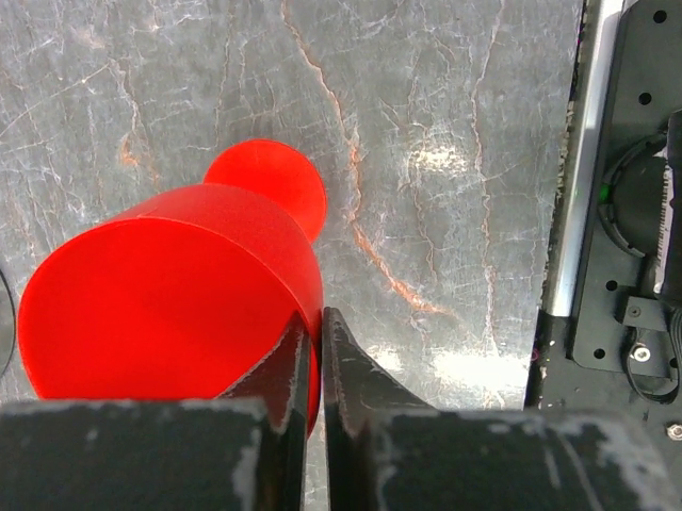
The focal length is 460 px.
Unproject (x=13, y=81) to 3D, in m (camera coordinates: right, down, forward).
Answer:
(-0.218, -0.116, 0.297)

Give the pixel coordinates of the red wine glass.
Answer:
[173, 286]

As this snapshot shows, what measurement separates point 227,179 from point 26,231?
6.83 inches

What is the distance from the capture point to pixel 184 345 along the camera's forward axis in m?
0.149

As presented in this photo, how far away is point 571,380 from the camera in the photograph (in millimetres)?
277

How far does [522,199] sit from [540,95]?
5.8 cm

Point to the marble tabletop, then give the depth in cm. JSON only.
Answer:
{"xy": [464, 128], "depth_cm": 26.5}

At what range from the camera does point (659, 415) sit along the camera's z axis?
0.881ft

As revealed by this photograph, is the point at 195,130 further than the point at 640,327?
Yes

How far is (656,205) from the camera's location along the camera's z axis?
8.51 inches

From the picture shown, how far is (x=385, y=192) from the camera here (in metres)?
0.277

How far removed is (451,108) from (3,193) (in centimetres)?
30.4

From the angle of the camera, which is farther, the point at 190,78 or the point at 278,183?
the point at 190,78

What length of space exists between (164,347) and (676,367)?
10.71 inches

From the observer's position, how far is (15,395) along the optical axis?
33.5 cm

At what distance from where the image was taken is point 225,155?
9.93 inches

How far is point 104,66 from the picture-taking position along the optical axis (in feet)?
0.943

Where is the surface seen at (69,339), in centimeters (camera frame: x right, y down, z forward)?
(-8.0, 2.5, 13.3)

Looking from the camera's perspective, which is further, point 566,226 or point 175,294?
point 566,226
